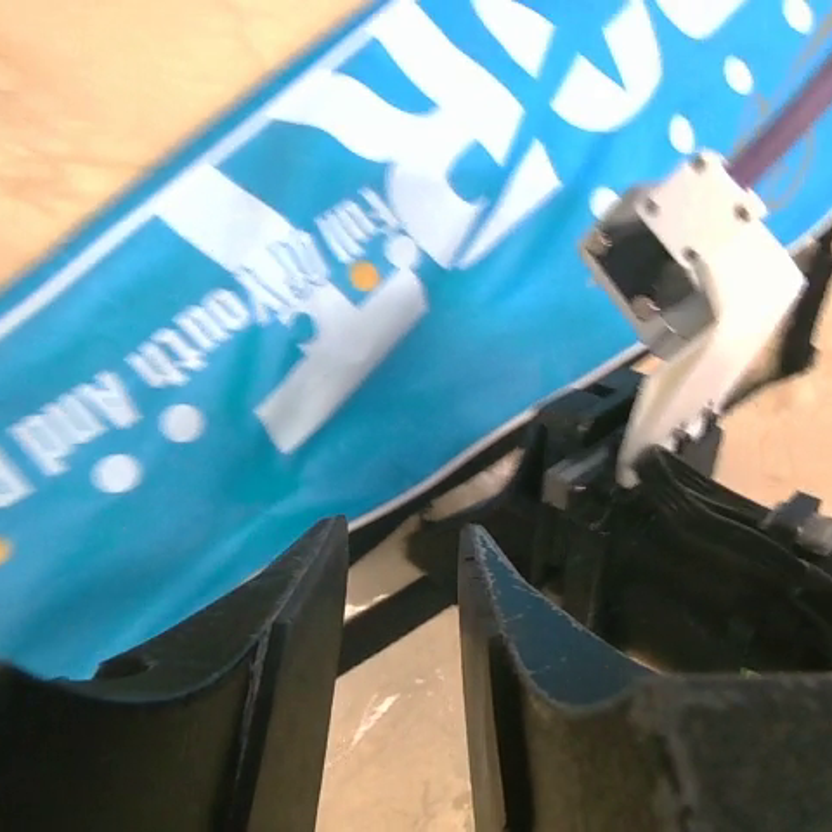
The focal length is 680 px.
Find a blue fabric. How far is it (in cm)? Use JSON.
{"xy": [345, 286], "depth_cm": 26.2}
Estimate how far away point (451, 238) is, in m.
0.283
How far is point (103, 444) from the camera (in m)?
0.225
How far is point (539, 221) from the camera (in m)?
0.303
